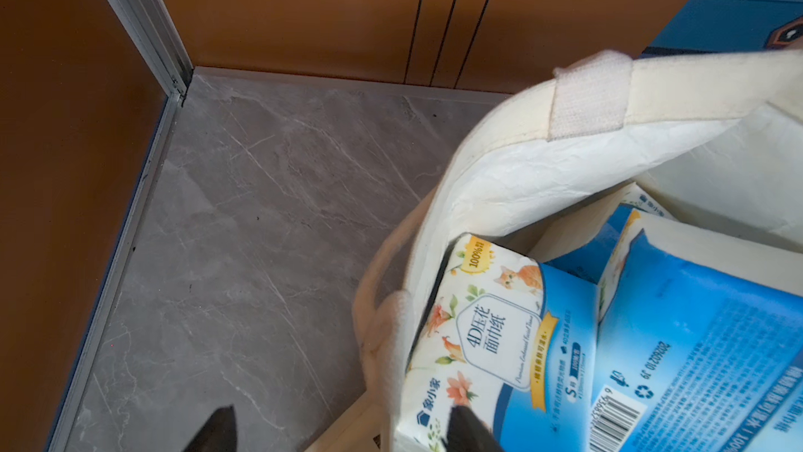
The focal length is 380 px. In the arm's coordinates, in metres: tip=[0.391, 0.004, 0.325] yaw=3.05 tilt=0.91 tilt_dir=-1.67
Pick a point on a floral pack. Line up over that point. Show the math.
Floral pack: pixel (502, 354)
Spot straight below the gripper: (343, 409)
Gap right in the image ~ 0.085 m
Gap up in the image ~ 0.028 m
Image right, in the arm's axes = (cos(yaw), sin(yaw)) = (cos(3.05), sin(3.05)) = (-0.996, 0.091)
Image up, in the arm's axes = (-sin(yaw), cos(yaw)) = (-0.091, -0.996)
Move = gap right * image right + gap up * image up = 0.085 * (-0.996, 0.091) + 0.028 * (-0.091, -0.996) = (-0.087, -0.020) m
Target = tip + move = (0.391, 0.004) + (-0.087, -0.020) = (0.304, -0.016) m
Distance to move = sqrt((-0.087)**2 + (-0.020)**2) = 0.089 m
Lined up before moving (within 0.02 m)? 0.089 >= 0.02, so no
